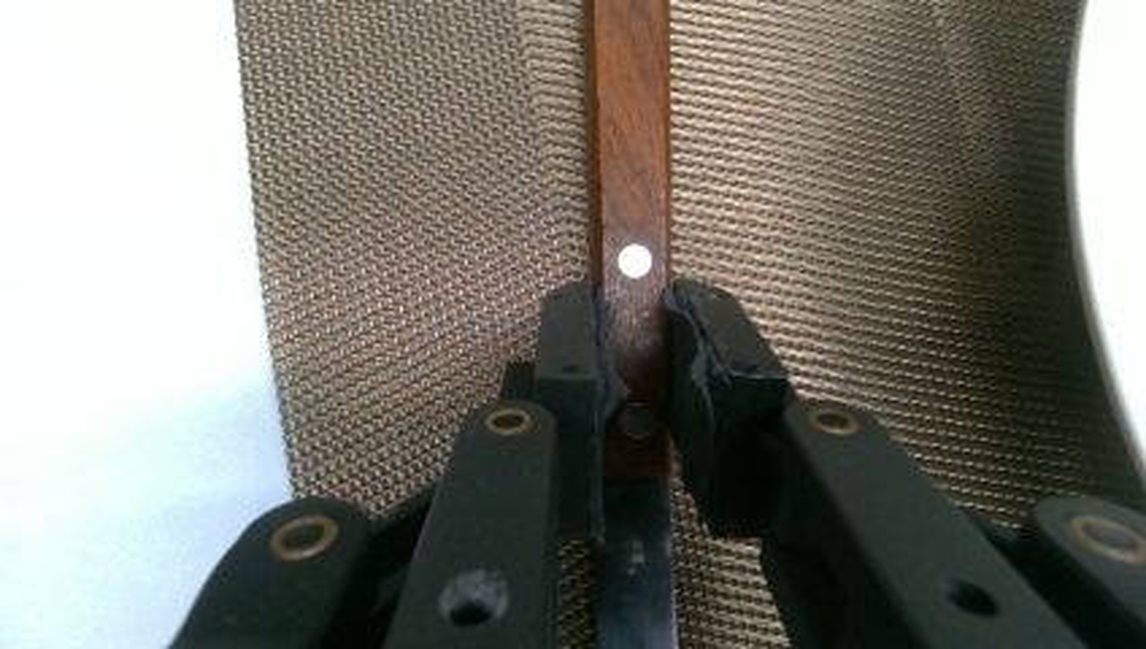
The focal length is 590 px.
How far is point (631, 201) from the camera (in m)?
0.094
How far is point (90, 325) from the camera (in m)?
0.112
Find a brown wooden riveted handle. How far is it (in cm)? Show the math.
Position in the image: (639, 198)
Opposite edges: (593, 239), (668, 239)
Span in the image = 668 − 593 = 75 px
Physical span ≈ 1.2 cm
Distance = focal length × physical span / span in the image = 590 × 1.2 / 75 = 9.4 cm
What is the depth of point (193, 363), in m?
0.111
